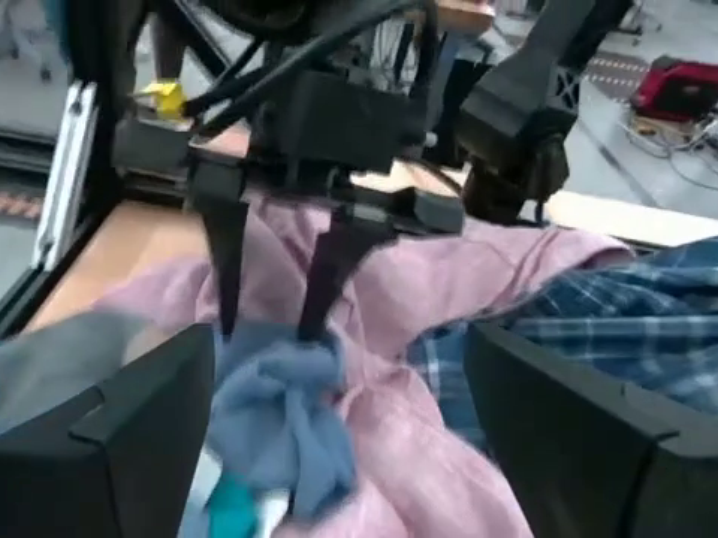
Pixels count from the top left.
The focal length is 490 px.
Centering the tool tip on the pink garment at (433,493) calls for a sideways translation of 2 inches right.
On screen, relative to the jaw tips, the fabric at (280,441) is lower.
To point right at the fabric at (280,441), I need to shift 1 inch left and 4 inches down.
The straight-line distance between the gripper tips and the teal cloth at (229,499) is 5 inches.
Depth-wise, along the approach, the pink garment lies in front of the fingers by 3 inches.
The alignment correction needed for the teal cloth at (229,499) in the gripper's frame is 1 inch left and 4 inches down.
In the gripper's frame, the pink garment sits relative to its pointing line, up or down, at 5 inches down.
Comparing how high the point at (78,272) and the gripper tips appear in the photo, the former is higher.
